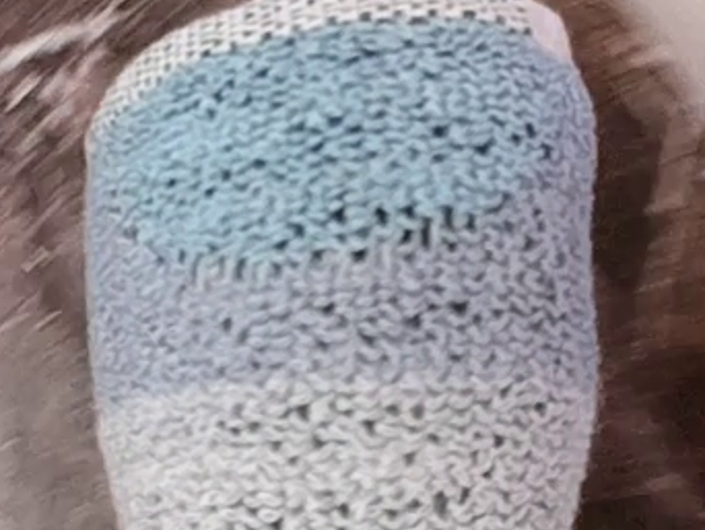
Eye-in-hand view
camera-to-point (207, 64) distance (centimeters):
6
measured depth of point (633, 130) (centimeters):
19
point (650, 79) depth from viewpoint (centimeters):
20
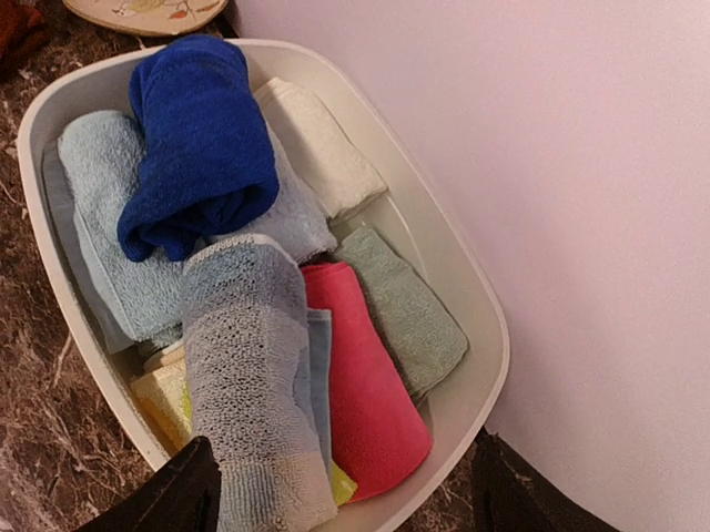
camera-to-point (75, 251) distance (centimeters):
17
measured depth of point (627, 508) (centimeters):
26
point (501, 79) depth from viewpoint (centimeters):
23
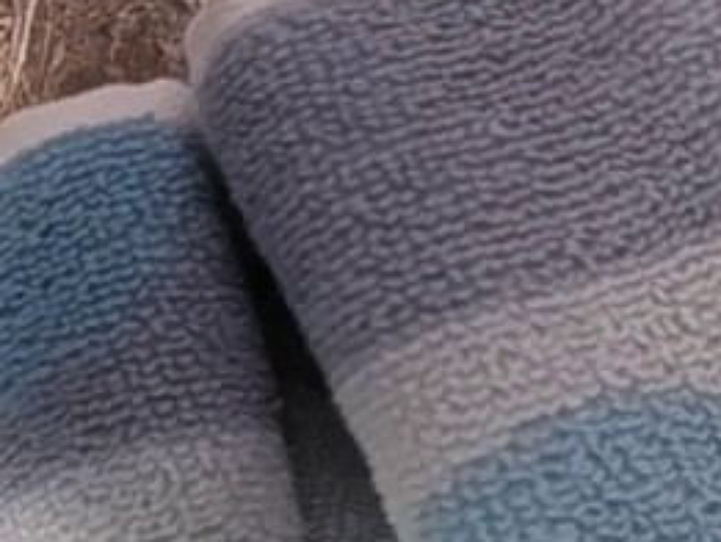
camera-to-point (418, 277) distance (centimeters):
8
measured depth of point (377, 446) (centimeters):
8
point (426, 136) depth from viewpoint (centimeters):
8
